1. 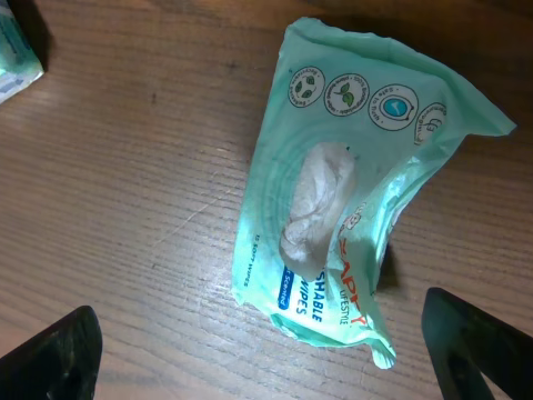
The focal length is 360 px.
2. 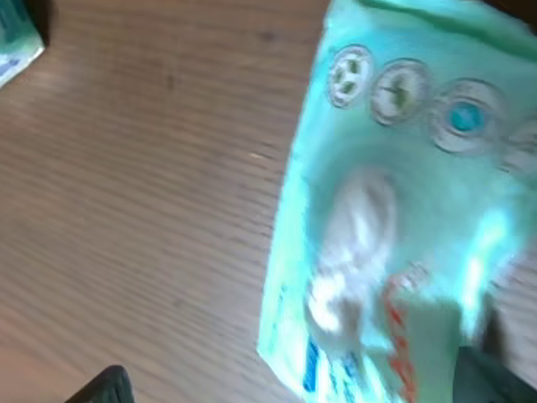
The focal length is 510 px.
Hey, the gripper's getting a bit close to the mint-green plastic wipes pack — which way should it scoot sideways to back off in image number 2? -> left
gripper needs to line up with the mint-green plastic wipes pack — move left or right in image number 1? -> right
